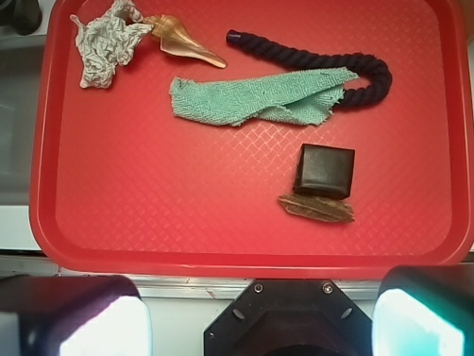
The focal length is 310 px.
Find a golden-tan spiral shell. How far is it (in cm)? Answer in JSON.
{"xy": [185, 42], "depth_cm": 30.8}
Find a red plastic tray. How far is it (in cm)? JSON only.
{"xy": [245, 227], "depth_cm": 30.3}
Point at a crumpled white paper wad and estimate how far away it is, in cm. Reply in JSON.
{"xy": [105, 41], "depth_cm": 30.7}
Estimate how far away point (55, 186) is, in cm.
31.0
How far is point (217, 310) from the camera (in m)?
0.30
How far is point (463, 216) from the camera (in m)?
0.29
